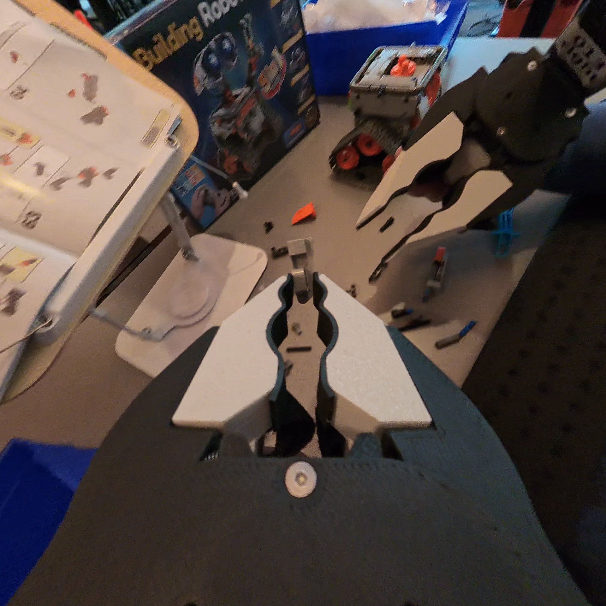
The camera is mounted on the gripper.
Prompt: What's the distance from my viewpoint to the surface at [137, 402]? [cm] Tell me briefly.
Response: Close to 6.8 cm.

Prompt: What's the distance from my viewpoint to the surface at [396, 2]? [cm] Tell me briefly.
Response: Close to 40.2 cm.

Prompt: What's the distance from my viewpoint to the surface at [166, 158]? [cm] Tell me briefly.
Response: Close to 23.9 cm.

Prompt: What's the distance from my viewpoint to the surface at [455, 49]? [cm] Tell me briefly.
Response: Close to 50.2 cm.

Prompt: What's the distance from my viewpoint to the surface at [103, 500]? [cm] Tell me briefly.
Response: Close to 5.0 cm.

